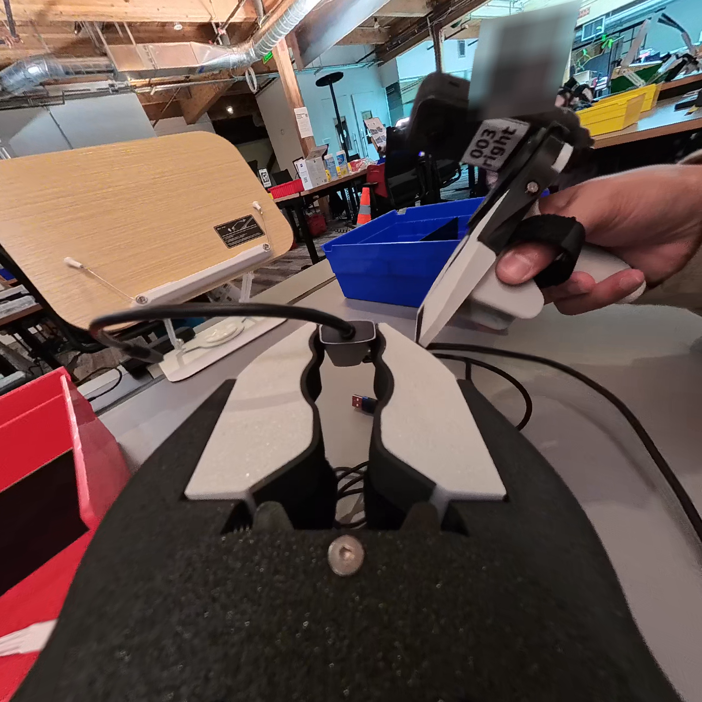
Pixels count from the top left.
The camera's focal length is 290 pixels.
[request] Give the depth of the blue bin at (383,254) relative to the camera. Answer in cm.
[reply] 41.6 centimeters
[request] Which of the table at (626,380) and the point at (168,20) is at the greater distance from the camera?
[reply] The point at (168,20)
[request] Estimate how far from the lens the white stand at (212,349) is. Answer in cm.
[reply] 51.4 centimeters
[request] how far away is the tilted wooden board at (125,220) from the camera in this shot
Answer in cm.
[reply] 39.6 centimeters
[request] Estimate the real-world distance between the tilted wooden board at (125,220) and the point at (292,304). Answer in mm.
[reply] 293 millimeters
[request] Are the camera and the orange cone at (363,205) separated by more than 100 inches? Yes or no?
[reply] No
